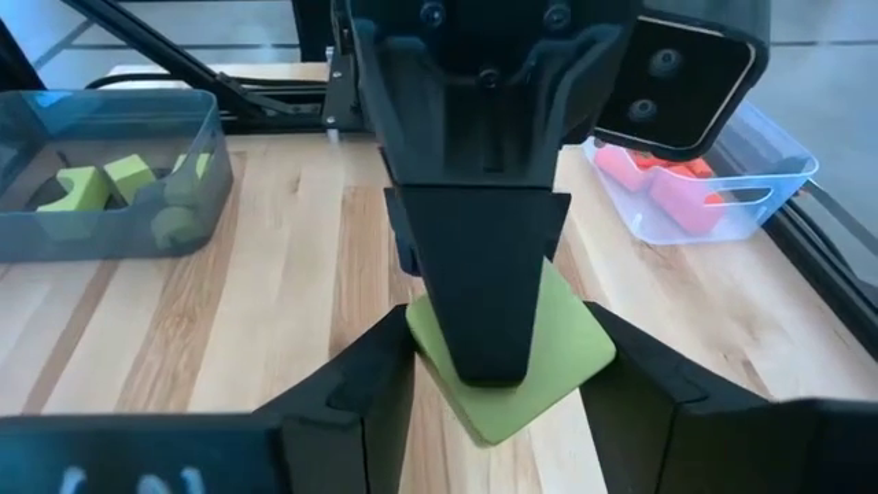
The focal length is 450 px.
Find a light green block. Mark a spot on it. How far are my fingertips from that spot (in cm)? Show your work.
Where the fingertips would meet: pixel (486, 326), depth ≈ 10.9 cm
Light green block: pixel (129, 172), depth ≈ 39.2 cm
Forward = object depth - fingertip depth = 39.2 - 10.9 = 28.3 cm
Right of the fingertips ≈ -28.9 cm
Down from the fingertips ≈ -8.8 cm
Straight-line distance = √(forward² + right² + down²) = √(28.3² + (-28.9)² + (-8.8)²) = 41.4 cm
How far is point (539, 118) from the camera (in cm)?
8.7
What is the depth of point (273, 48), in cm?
248.5
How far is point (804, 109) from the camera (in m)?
2.410
